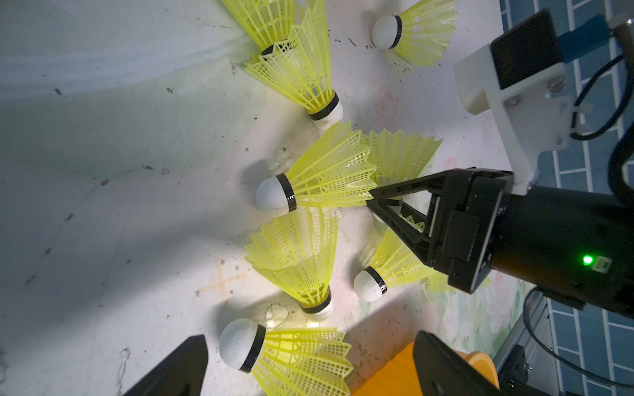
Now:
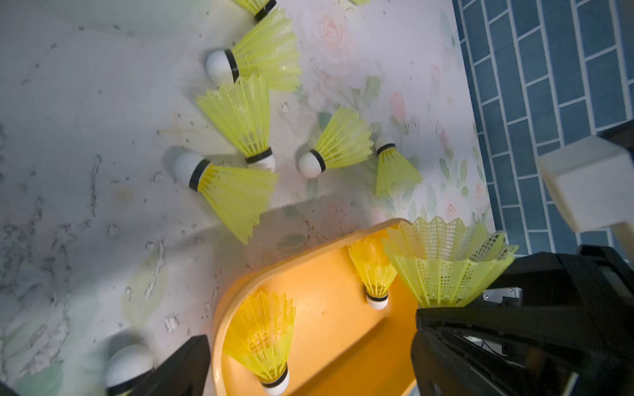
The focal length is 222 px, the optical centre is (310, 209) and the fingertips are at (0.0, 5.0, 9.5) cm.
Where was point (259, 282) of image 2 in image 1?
out of view
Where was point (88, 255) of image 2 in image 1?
out of view
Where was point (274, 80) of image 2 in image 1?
[339, 199]
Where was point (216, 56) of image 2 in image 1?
[268, 185]
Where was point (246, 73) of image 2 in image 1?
[304, 198]
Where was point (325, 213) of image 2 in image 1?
[378, 328]
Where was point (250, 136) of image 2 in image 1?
[308, 283]
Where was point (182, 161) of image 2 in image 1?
[233, 343]
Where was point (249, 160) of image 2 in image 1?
[306, 310]
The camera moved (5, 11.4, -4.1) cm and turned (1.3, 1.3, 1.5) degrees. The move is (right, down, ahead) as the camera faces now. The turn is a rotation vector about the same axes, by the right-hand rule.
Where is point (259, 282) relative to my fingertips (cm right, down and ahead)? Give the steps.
Match in image 1: out of view, so can't triangulate
Depth ≈ 15.2 cm
Right of the camera ≈ -3.5 cm
Down from the camera ≈ 4.7 cm
From the fingertips = (right, down, depth) - fingertips = (-3.5, 4.7, 15.2) - (0.0, 5.0, 9.5) = (-3.5, -0.3, 5.7) cm
Is that point where the fingertips would close? no
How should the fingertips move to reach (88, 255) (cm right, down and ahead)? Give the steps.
Match in image 1: out of view, so can't triangulate
Depth ≈ 15.3 cm
Right of the camera ≈ -15.4 cm
Down from the camera ≈ 2.9 cm
From the fingertips = (right, down, depth) - fingertips = (-15.4, 2.9, 15.3) - (0.0, 5.0, 9.5) = (-15.4, -2.1, 5.8) cm
Is that point where the fingertips would close? no
